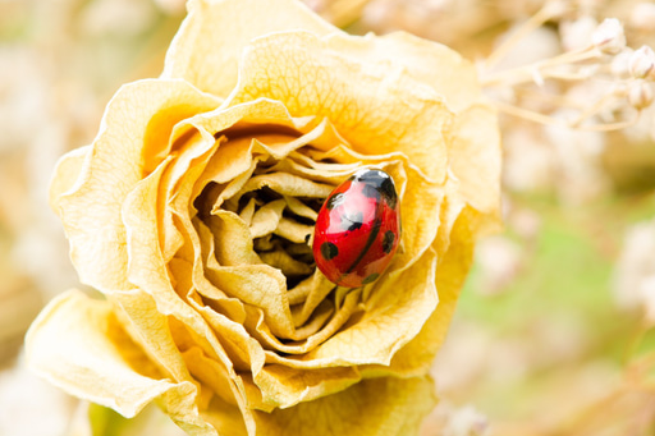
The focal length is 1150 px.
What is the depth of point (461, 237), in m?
0.07
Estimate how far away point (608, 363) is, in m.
0.12
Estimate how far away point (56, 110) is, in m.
0.10
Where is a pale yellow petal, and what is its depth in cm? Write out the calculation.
Location: (349, 99)
Edges: (244, 53), (444, 140)
Apparent span = sqrt((444 - 244)^2 + (140 - 53)^2) = 218 px
Physical span: about 1.3 cm
Distance = focal length * physical span / apparent span = 1150 * 1.3 / 218 = 6.9 cm
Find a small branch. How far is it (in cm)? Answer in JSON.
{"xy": [562, 123], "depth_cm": 8.1}
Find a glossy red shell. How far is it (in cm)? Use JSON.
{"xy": [358, 229], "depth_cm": 6.3}
